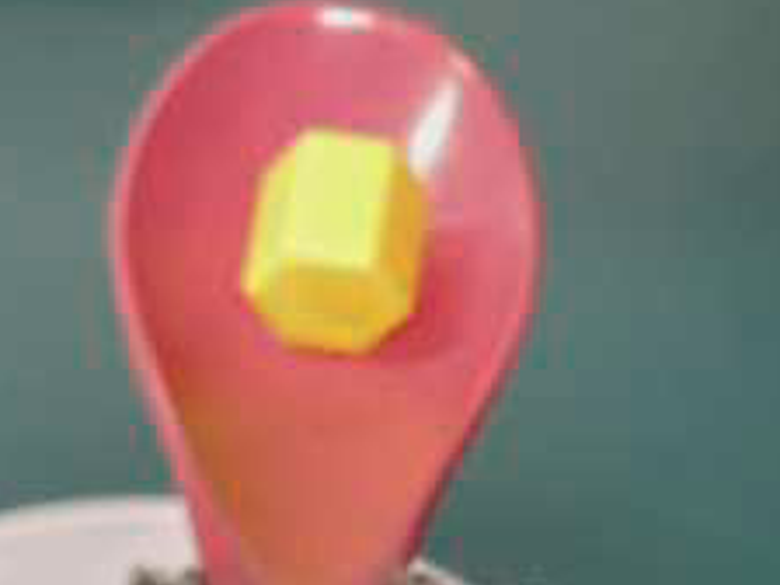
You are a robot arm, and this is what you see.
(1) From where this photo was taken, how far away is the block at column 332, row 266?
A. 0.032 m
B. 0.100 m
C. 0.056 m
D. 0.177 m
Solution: D
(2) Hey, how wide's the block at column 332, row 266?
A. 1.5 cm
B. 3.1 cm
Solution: A
